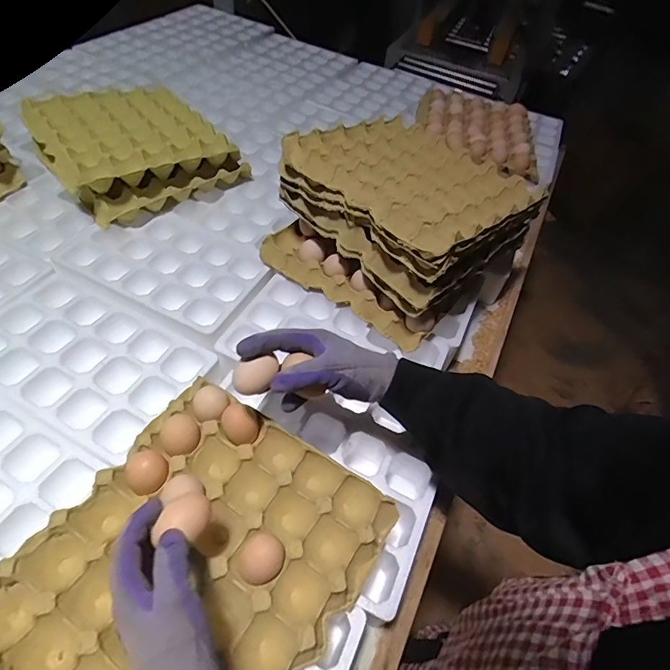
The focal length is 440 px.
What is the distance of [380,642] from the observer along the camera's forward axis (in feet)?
1.531

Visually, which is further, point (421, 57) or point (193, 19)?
point (421, 57)

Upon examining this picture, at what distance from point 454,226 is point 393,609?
425 millimetres

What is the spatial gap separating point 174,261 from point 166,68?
0.845m

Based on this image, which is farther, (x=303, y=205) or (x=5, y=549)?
(x=303, y=205)

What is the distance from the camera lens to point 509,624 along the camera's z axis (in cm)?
26.0

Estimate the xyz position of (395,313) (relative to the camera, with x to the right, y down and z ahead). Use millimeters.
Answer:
(87, -30, 622)

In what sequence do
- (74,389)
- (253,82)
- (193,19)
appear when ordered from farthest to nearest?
(193,19) → (253,82) → (74,389)

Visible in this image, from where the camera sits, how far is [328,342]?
0.432 meters

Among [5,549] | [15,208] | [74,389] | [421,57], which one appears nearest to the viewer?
[5,549]

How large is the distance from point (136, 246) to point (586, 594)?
730 mm

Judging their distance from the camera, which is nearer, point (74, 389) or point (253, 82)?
point (74, 389)

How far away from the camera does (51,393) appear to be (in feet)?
1.753

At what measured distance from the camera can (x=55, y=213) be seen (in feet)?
2.526

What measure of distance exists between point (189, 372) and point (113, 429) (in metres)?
0.111

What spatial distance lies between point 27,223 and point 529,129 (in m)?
1.194

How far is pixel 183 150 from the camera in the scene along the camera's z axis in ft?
2.548

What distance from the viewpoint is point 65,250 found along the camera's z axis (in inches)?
27.74

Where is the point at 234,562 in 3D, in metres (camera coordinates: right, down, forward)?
(-0.094, 0.212, 0.407)

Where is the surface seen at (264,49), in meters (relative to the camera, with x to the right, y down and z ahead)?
(-0.231, -0.938, 1.433)

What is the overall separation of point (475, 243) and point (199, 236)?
1.525 ft

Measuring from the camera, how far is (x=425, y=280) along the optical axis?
21.94 inches

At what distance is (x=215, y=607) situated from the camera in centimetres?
40.5
